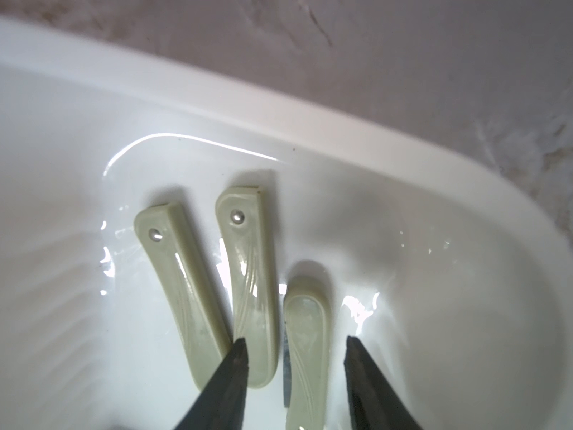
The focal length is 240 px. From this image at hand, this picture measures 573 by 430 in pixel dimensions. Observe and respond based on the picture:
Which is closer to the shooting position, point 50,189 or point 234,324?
point 50,189

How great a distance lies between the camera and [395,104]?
0.09 metres

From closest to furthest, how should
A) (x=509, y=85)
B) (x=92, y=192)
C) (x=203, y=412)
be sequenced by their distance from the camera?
1. (x=203, y=412)
2. (x=509, y=85)
3. (x=92, y=192)

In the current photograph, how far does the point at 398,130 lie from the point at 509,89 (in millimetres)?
41

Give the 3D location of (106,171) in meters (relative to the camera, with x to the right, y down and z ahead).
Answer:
(-0.073, -0.017, 0.102)

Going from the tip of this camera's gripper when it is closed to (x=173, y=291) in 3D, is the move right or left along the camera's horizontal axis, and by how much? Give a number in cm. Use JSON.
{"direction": "left", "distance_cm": 5.5}

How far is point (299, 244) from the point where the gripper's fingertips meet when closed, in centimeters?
4.1

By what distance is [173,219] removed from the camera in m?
0.10

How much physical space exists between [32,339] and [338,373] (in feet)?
0.45

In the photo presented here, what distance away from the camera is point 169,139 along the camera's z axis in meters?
0.10

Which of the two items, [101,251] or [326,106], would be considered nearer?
[326,106]

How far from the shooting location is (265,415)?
0.478ft

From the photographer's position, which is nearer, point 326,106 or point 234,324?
point 326,106

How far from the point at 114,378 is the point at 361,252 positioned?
15.6cm

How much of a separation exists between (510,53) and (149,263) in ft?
0.55

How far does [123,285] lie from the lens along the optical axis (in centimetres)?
12.4

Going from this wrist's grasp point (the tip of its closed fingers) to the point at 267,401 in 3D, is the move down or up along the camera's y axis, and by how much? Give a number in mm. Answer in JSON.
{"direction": "down", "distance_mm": 51}

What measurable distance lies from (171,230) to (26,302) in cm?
5.8

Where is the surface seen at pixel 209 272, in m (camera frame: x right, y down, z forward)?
(-0.036, 0.025, 0.117)

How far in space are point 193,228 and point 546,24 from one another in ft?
0.49

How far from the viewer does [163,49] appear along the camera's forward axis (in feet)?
0.30

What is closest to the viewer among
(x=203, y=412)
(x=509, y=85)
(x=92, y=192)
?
(x=203, y=412)

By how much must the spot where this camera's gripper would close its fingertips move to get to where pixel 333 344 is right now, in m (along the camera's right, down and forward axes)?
(0.019, 0.012, 0.028)

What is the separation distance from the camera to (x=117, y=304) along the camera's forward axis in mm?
127

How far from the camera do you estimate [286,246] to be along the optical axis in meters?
0.11

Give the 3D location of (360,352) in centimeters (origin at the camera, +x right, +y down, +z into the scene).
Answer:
(2.6, 4.5, 8.3)

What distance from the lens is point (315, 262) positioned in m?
0.11
